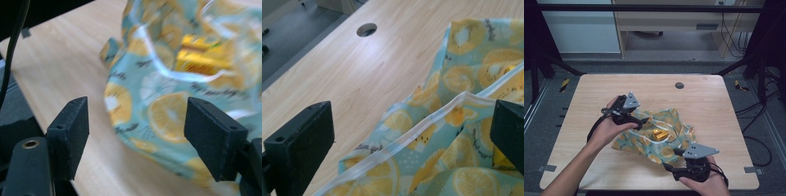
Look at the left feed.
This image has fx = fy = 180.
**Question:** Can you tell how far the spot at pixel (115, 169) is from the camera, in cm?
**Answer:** 20.8 centimeters.

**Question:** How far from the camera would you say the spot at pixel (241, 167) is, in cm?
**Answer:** 7.1 centimeters.

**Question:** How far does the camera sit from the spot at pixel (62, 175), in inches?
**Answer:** 2.8 inches.

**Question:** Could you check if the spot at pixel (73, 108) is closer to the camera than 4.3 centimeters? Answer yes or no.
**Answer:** No.

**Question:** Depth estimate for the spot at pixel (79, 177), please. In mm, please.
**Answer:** 205 millimeters.

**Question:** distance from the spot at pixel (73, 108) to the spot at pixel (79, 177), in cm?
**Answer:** 15.2 centimeters.

